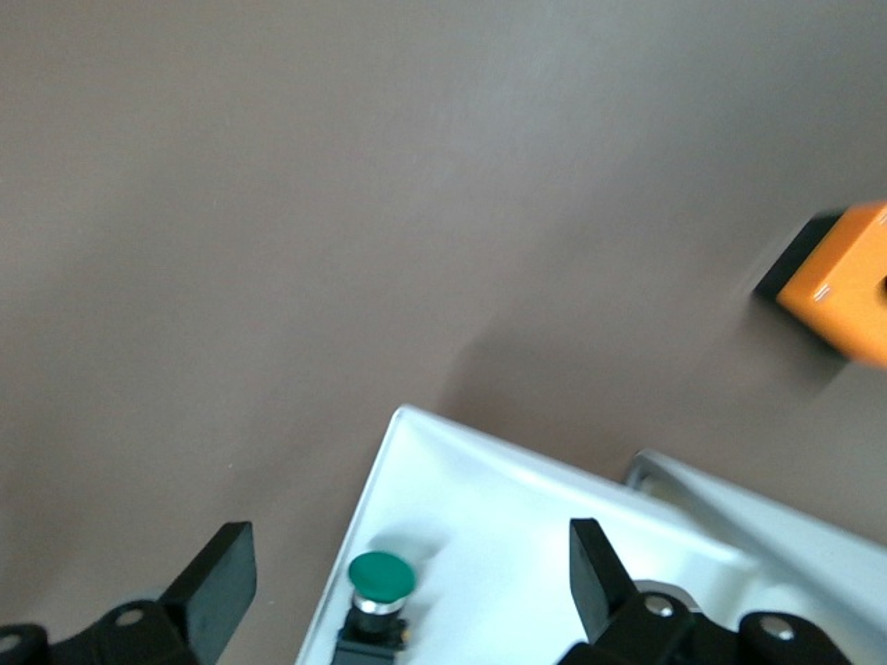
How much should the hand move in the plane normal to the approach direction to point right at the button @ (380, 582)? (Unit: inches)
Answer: 0.9 left / 3.4 down
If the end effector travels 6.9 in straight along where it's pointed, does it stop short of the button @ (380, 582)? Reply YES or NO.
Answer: NO
